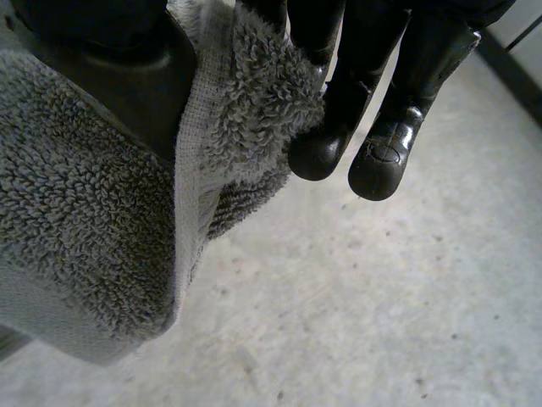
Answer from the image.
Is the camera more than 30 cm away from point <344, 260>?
Yes.
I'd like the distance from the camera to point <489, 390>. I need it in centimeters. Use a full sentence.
Measured from the camera, point <489, 390> is 60.4 cm away.
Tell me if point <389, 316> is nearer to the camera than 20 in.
No.
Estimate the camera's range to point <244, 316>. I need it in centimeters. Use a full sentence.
The range from the camera to point <244, 316> is 55.0 cm.
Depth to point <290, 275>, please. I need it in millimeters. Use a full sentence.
Point <290, 275> appears at a camera distance of 602 mm.
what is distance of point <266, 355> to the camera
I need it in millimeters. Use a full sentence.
The camera is separated from point <266, 355> by 532 mm.
